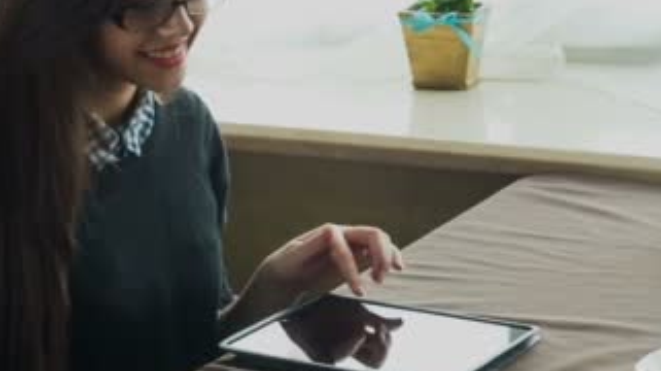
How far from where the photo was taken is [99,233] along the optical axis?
1658 millimetres

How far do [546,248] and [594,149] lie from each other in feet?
1.14

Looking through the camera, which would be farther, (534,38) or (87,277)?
(534,38)

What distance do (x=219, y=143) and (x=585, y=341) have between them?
551mm

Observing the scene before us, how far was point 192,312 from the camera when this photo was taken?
1.79 meters

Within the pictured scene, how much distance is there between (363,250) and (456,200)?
22.1 inches

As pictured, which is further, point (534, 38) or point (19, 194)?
point (534, 38)

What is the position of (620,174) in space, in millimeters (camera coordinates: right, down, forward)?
(359, -14, 2084)

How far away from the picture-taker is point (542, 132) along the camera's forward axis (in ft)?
7.28

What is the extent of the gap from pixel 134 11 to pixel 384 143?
2.34ft

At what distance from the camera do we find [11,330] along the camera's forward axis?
153 cm

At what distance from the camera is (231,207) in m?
2.44

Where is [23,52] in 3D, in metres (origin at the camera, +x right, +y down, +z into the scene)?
(-0.28, -0.12, 1.56)

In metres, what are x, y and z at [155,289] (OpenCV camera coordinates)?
(-0.18, 0.10, 1.72)

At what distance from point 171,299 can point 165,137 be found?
0.56ft

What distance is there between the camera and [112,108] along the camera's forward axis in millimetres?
1690

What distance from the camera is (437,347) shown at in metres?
1.49

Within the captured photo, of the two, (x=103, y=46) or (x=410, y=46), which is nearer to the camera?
(x=103, y=46)

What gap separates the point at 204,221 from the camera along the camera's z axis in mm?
1811

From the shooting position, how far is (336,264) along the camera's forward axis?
5.65 feet
